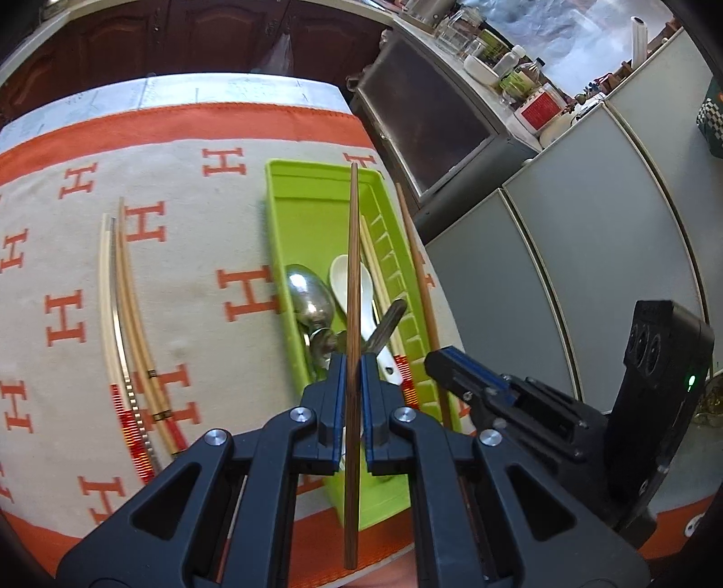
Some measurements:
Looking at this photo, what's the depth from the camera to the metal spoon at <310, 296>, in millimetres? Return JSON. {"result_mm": 223}
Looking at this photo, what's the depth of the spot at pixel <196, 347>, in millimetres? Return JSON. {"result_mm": 181}
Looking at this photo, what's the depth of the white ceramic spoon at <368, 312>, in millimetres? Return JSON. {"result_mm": 239}
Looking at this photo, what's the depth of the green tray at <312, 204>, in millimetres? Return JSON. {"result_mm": 276}
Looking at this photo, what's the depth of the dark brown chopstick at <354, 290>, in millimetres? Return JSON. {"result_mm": 142}
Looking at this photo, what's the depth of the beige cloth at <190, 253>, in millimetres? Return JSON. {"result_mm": 204}
